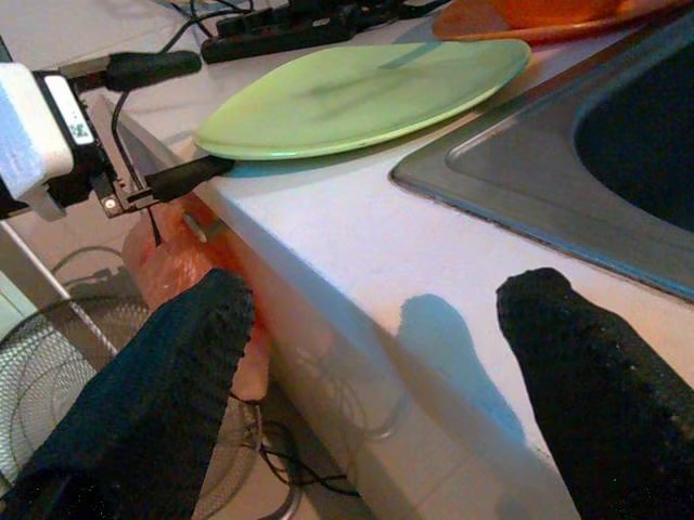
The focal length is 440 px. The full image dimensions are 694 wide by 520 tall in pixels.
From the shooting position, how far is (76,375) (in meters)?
0.778

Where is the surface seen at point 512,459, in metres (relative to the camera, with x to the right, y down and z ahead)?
(0.044, 0.054, 0.112)

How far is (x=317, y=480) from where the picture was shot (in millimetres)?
837

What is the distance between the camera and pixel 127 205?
248 millimetres

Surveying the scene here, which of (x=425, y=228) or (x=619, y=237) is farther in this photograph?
(x=425, y=228)

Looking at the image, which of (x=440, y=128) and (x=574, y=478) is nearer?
(x=574, y=478)

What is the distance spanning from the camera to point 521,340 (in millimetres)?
90

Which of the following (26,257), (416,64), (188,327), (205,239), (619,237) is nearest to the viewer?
(188,327)

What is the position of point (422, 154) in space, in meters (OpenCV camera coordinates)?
(0.041, -0.053, 0.228)

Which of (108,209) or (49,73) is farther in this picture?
(108,209)

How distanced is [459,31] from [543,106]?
0.596 feet

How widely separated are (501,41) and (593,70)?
0.252 ft

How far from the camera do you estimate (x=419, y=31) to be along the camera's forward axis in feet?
1.528

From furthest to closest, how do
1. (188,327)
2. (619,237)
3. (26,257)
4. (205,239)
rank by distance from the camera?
1. (26,257)
2. (205,239)
3. (619,237)
4. (188,327)

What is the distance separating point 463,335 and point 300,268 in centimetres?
8.7

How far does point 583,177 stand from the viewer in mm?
183

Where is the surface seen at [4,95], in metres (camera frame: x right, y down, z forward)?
(-0.123, -0.058, 0.157)

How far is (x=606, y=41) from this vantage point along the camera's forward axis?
0.976 feet

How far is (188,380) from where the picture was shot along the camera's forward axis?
0.069 metres

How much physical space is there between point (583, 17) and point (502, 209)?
0.244 m

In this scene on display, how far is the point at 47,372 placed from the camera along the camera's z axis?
29.52 inches

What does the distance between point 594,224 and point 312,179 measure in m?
0.149
